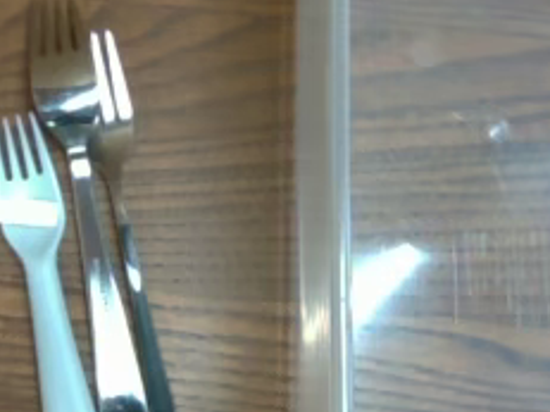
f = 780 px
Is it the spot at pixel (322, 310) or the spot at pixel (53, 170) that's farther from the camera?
spot at pixel (53, 170)
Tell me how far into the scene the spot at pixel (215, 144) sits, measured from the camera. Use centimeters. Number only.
31.4
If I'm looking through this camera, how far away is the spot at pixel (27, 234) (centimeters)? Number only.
28.5
